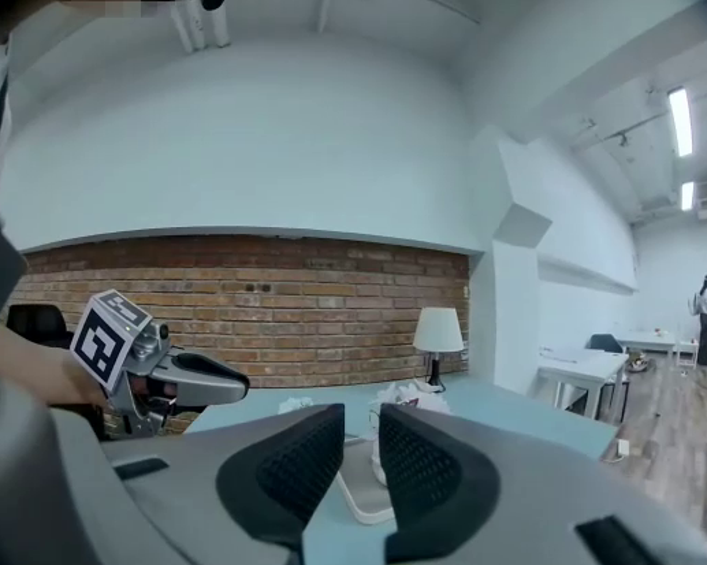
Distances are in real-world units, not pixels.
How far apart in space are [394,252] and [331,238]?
0.308 metres

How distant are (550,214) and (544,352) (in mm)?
1041

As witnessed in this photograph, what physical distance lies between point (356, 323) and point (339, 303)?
0.389ft

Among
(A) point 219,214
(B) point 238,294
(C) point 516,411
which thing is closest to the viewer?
(C) point 516,411

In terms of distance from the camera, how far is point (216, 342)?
2.536 feet

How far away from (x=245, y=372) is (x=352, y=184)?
0.916 meters

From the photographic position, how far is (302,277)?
88.5 cm

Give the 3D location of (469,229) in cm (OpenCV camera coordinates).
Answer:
(58.3, -27.9, 94.4)

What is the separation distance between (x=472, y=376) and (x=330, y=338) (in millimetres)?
754

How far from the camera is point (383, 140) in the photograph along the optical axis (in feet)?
2.926

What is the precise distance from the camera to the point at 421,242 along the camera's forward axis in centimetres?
89.3

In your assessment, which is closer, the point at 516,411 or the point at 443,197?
the point at 516,411

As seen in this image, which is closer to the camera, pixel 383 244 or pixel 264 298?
pixel 264 298

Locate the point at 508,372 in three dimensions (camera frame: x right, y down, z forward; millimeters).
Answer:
(788, 452, 831)

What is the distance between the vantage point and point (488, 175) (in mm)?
892

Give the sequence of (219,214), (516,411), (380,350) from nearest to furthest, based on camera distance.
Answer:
(516,411) < (219,214) < (380,350)

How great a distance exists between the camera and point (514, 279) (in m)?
0.905

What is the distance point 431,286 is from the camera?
1014 millimetres

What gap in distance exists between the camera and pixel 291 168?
0.786 metres

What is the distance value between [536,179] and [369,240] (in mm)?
1018

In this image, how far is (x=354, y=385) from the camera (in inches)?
34.05

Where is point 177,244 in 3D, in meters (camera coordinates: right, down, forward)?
(-0.792, -0.185, 0.777)
